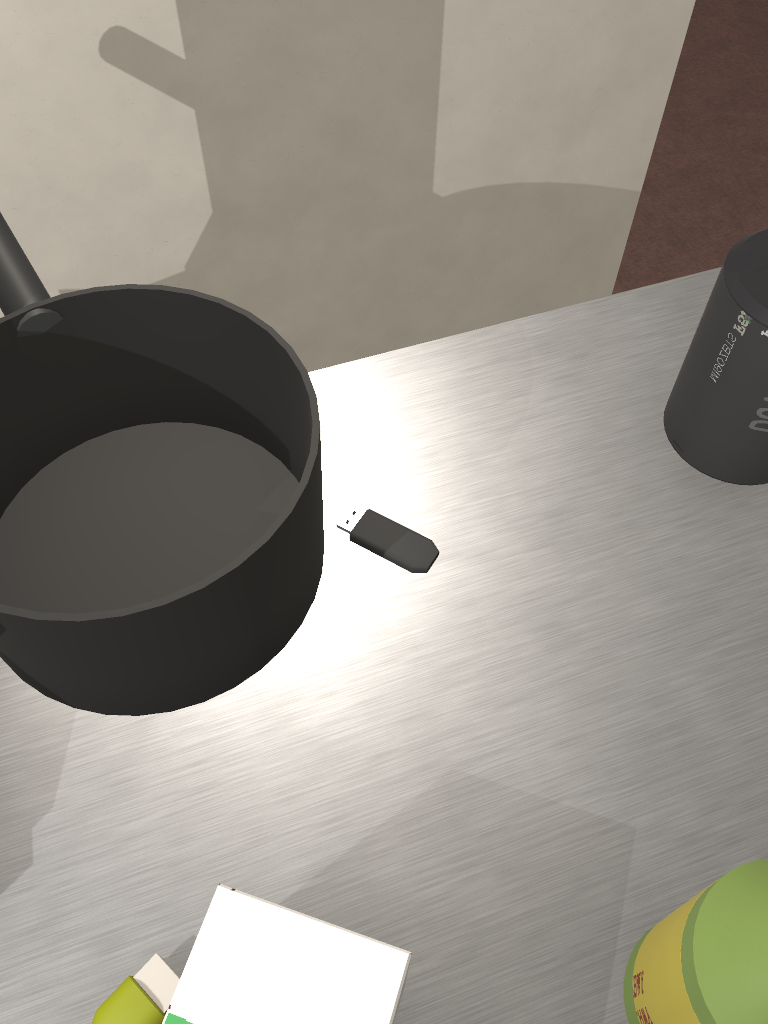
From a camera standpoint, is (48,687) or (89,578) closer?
(48,687)

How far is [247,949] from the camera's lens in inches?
10.88

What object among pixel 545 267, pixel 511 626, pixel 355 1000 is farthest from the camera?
pixel 545 267

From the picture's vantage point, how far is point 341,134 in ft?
2.611

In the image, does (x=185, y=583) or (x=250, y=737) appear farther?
(x=185, y=583)

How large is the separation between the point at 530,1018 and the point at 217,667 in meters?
0.179

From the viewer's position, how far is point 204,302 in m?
0.412

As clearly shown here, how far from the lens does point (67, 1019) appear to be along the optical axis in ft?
1.102

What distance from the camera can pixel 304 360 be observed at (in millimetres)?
1006

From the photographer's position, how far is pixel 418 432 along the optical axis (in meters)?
0.490

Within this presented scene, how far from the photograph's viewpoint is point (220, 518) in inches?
17.86

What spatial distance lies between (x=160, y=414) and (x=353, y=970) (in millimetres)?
301

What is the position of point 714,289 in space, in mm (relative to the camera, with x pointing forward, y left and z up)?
(420, -151, 102)

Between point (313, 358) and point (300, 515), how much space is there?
0.671m

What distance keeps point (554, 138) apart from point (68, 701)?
71.8 cm

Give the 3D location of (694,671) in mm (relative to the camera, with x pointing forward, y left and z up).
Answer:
(415, -140, -72)

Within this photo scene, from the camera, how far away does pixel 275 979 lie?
0.272 metres

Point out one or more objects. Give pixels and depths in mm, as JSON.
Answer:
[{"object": "pot", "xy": [149, 492], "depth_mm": 462}]
